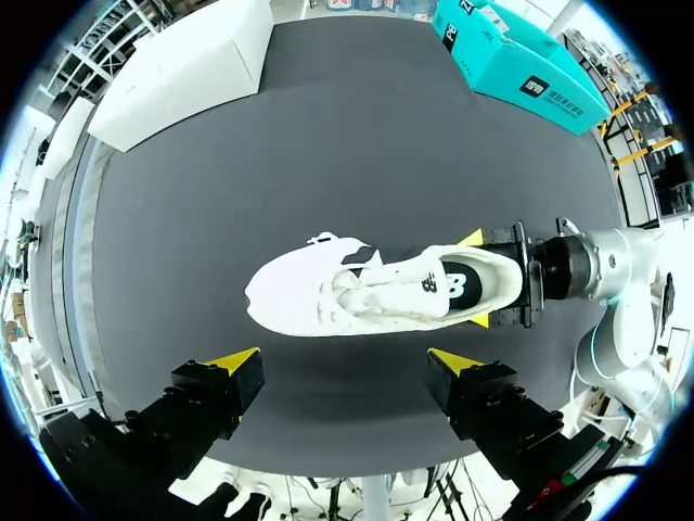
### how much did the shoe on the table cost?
can't tell from the photo

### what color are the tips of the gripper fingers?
the gripper tips are yellow.

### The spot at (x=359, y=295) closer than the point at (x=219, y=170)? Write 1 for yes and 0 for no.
1

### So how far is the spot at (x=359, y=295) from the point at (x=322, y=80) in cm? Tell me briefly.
Roughly 35.3 centimetres in a straight line.

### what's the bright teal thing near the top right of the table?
it's a cardboard box, like a shoebox.

